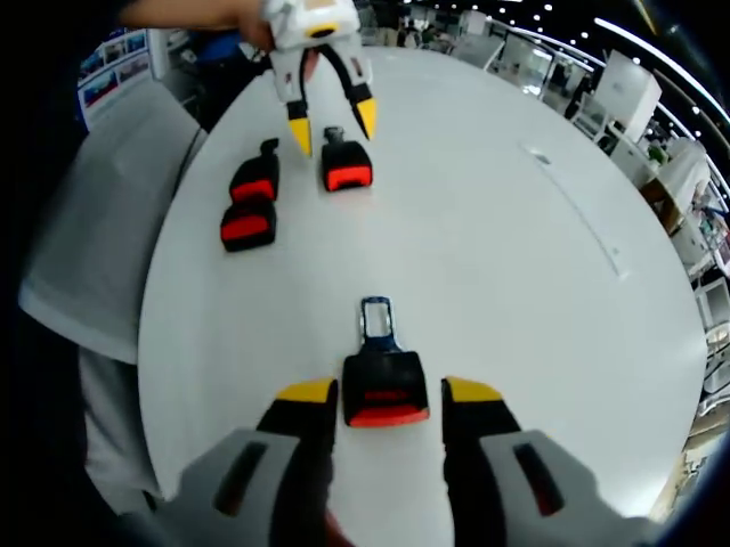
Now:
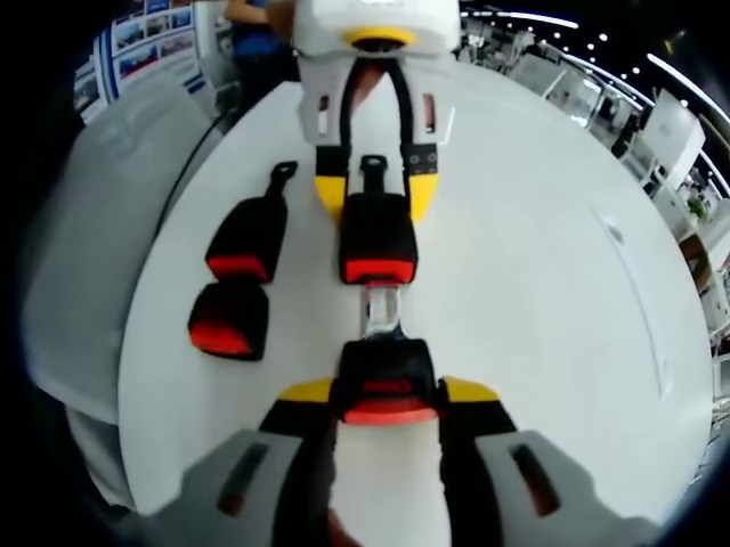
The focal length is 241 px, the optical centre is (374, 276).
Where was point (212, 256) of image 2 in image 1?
[235, 186]
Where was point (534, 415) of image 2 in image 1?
[480, 260]
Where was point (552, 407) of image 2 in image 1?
[495, 257]
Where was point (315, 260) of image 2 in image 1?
[303, 186]
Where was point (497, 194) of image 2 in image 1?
[429, 139]
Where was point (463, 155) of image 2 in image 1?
[402, 119]
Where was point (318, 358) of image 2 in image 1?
[313, 234]
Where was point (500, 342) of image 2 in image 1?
[437, 215]
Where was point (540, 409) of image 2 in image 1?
[484, 257]
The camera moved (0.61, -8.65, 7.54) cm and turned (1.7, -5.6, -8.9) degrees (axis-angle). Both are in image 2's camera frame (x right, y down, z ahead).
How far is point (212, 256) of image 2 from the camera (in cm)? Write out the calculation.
In image 1: (235, 186)
Lens distortion: too large to triangulate
Depth by eye ≈ 13.3 cm
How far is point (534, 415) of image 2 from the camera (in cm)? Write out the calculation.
In image 1: (480, 260)
Lens distortion: too large to triangulate
Depth by eye ≈ 11.7 cm
